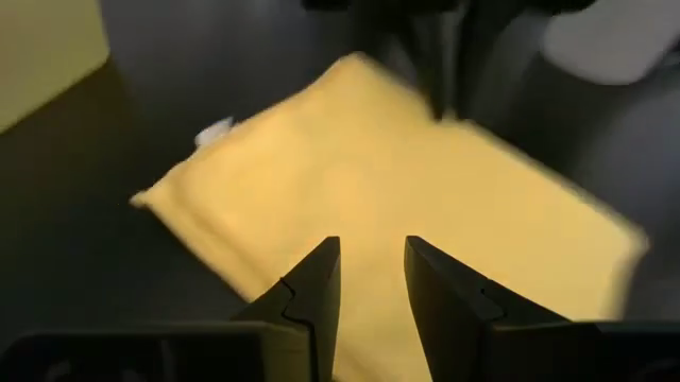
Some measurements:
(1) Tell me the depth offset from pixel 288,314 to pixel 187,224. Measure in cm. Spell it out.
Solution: eleven centimetres
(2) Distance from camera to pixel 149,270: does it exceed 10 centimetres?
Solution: yep
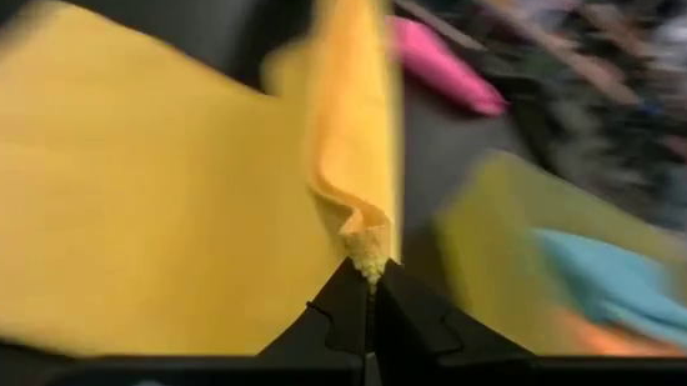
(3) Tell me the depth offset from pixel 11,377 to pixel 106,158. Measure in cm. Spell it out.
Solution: seven centimetres
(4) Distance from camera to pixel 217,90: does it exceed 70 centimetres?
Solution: nope
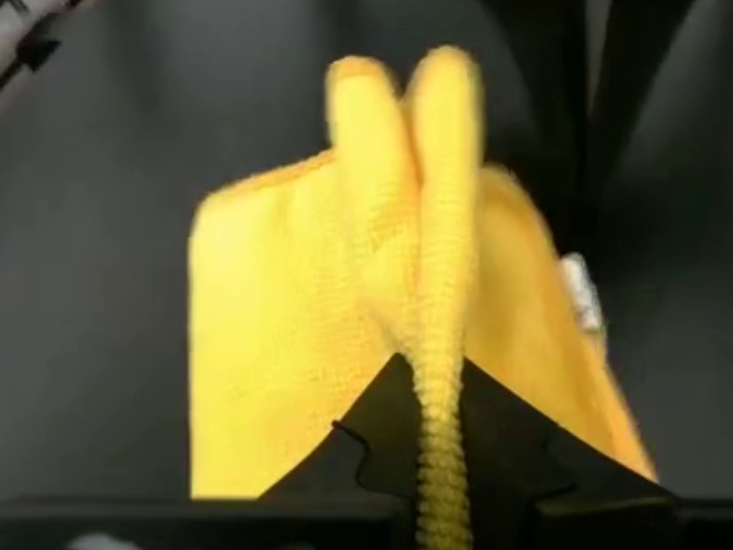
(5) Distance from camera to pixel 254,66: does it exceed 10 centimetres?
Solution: yep
